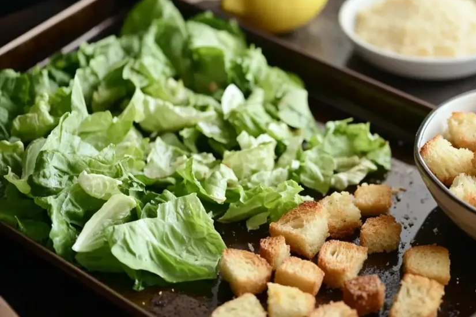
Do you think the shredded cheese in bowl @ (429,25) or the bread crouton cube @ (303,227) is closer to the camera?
the bread crouton cube

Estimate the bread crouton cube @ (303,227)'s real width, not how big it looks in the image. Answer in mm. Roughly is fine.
27 mm

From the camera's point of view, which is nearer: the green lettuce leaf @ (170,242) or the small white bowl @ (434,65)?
the green lettuce leaf

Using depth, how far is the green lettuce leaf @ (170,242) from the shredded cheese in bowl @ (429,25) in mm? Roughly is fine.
247 mm

